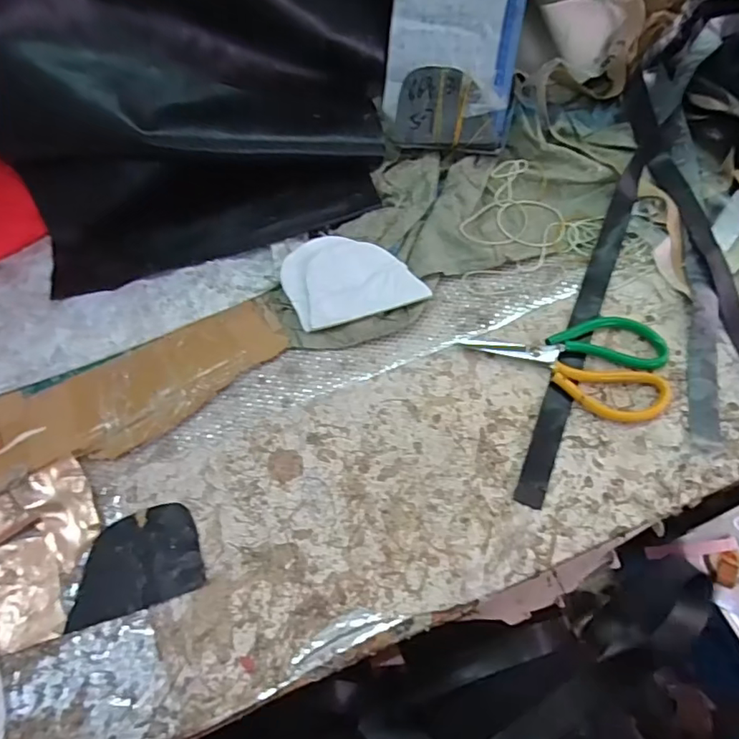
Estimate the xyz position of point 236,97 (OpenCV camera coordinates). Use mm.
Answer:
(-150, -308, 603)

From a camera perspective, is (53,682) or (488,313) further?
(488,313)

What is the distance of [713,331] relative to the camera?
0.52 meters

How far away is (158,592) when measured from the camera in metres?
0.44

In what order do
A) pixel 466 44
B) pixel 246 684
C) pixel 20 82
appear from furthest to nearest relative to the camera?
1. pixel 466 44
2. pixel 20 82
3. pixel 246 684

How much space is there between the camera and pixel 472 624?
491mm

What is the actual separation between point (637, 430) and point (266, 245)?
419 mm

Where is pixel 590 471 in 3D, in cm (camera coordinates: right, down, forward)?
(19.2, 8.9, 46.2)

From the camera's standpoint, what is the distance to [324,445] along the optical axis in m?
0.49

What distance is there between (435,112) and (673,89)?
0.27 m

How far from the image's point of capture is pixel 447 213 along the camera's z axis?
58.5 centimetres

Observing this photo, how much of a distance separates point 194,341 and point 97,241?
0.571 feet

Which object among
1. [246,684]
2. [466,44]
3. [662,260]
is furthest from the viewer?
[466,44]

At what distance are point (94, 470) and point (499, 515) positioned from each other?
36.3 centimetres

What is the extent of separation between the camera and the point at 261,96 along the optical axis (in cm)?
61.7

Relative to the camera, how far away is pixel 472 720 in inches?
17.85

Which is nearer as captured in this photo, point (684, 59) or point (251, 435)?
point (251, 435)

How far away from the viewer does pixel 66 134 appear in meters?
0.53

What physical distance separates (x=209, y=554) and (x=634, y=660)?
37.7 cm

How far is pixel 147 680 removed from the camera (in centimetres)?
40.7

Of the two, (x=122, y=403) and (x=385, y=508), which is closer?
(x=385, y=508)

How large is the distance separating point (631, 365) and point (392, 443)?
24.2cm

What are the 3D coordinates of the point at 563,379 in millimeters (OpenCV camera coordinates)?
(181, 10, 496)
